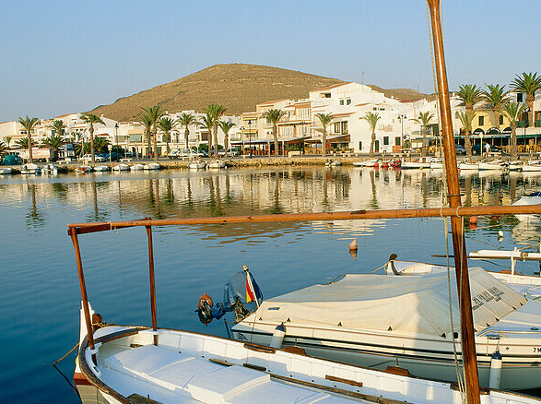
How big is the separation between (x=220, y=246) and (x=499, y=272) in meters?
18.5

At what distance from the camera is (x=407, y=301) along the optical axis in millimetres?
13168

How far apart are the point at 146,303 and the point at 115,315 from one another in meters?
1.64

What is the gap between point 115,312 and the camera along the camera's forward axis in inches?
873

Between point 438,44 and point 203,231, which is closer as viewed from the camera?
point 438,44

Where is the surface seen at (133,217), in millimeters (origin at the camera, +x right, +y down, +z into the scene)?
(-11045, 1292, 49904)

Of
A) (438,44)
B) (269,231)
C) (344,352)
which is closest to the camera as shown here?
(438,44)

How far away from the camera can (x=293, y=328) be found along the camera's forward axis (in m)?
14.4

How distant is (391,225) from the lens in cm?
4232

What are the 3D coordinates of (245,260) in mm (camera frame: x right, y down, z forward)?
(-1226, 3033, 30892)

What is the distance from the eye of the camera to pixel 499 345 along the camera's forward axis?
39.6 ft

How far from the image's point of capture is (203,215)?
49329 mm

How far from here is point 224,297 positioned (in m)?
18.1

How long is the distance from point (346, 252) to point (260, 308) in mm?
17774

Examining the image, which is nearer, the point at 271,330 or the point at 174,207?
the point at 271,330

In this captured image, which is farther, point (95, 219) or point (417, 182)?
point (417, 182)

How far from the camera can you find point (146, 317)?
2130 centimetres

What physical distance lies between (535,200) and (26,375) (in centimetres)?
2574

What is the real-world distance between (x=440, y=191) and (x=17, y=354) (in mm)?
50978

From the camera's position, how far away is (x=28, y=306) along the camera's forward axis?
2332cm

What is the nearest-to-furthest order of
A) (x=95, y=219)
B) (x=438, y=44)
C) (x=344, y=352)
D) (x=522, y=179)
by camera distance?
(x=438, y=44), (x=344, y=352), (x=95, y=219), (x=522, y=179)

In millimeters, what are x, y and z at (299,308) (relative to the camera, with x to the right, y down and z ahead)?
(725, 2642, 14696)

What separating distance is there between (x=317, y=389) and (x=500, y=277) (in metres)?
9.81
